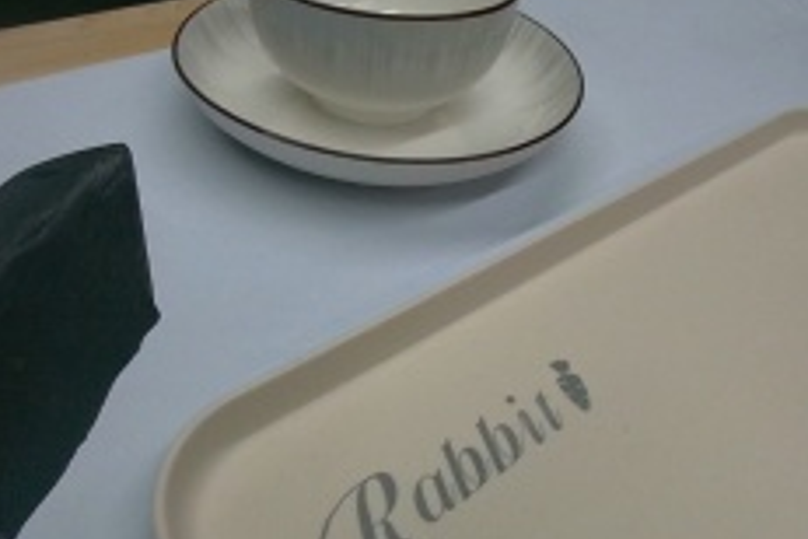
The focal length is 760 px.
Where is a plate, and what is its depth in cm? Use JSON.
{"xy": [480, 131], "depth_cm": 34.5}
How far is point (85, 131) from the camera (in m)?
0.318
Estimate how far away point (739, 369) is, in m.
0.253
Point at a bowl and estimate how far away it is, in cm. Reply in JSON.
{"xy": [369, 33], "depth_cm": 27.4}
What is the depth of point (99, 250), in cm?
7.5
